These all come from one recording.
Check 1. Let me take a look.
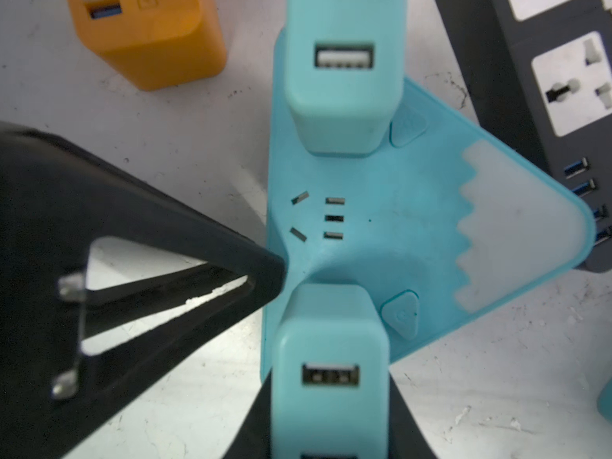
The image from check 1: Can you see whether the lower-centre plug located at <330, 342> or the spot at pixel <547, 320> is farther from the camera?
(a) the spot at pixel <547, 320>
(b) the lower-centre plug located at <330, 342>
a
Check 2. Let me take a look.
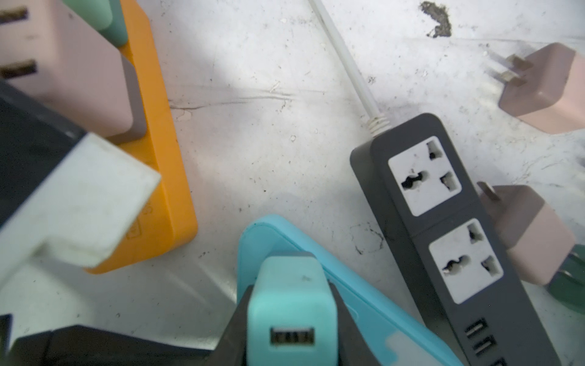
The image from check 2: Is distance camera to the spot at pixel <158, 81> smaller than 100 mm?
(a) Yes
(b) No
b
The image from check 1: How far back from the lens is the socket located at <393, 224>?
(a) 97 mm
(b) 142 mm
a
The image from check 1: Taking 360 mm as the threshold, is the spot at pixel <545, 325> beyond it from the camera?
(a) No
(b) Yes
a
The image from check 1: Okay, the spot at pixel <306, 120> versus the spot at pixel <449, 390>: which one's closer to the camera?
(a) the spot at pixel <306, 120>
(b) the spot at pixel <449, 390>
a
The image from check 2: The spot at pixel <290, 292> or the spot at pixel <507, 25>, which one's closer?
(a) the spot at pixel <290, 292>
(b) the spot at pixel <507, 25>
a
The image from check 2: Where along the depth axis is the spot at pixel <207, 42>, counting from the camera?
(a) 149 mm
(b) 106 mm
a
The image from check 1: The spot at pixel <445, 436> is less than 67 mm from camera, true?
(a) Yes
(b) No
b
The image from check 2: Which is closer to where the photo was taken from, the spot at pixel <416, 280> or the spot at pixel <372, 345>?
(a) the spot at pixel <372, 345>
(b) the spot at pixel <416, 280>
a
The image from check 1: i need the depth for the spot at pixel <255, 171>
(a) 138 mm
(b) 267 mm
a
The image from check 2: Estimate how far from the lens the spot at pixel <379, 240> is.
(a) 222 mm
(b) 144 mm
b
